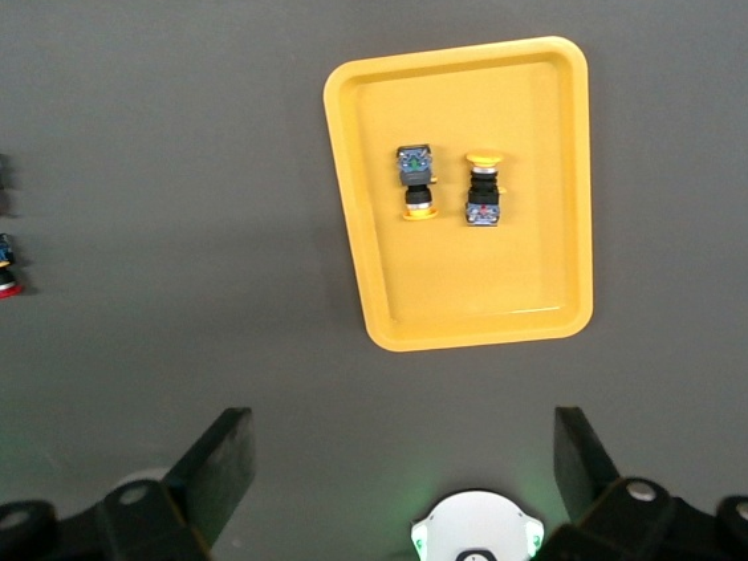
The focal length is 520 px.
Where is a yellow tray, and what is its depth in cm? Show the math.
Location: (451, 301)
Edge pixels: (452, 49), (483, 344)
Apparent span = √((483 − 452)² + (344 − 49)²) = 297 px
Real span ≈ 33.5 cm
Distance = focal length × real span ÷ apparent span = 520 × 33.5 ÷ 297 = 58.7 cm
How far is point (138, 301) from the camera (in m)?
0.65
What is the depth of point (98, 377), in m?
0.69
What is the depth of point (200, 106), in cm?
56.1
